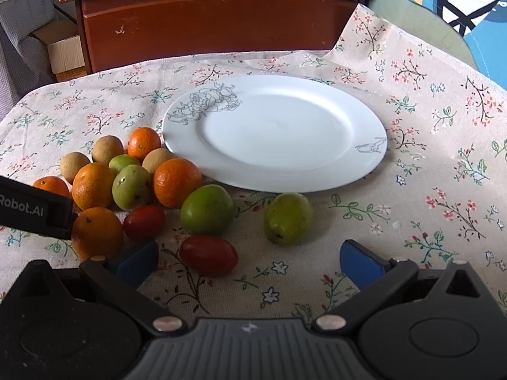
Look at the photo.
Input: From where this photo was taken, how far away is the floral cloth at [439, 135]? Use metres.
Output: 0.253
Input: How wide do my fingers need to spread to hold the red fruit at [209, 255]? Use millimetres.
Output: 30
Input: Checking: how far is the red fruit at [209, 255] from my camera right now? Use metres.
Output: 0.136
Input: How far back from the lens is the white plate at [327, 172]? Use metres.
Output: 0.194
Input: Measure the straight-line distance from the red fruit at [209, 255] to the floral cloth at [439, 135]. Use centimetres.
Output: 27.4
